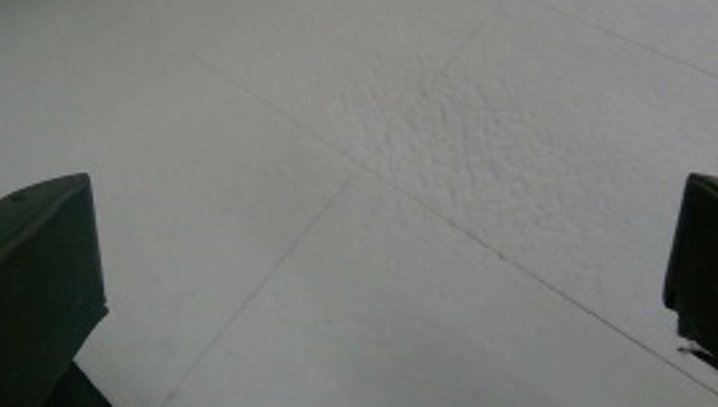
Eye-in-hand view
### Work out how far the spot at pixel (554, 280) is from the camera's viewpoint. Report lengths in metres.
Around 0.18 metres.

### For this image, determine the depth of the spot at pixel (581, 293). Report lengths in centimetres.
17 centimetres, roughly.

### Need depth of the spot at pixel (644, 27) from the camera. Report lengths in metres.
Maybe 0.21 metres.

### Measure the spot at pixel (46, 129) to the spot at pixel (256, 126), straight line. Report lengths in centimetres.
Roughly 9 centimetres.

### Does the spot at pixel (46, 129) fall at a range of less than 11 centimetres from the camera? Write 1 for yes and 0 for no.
0

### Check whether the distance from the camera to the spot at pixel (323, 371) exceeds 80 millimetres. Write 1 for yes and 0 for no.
1

